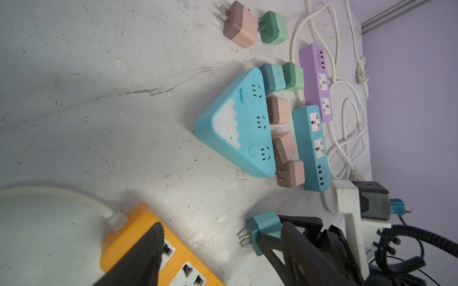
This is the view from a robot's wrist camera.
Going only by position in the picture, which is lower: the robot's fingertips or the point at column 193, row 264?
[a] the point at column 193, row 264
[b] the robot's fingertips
a

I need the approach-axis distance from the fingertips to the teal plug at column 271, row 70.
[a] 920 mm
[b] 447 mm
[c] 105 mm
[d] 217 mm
d

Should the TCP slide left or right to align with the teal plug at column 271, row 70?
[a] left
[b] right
b

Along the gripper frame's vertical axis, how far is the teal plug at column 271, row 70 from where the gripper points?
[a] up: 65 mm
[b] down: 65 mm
a

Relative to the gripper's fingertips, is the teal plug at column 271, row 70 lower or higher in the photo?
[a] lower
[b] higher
b

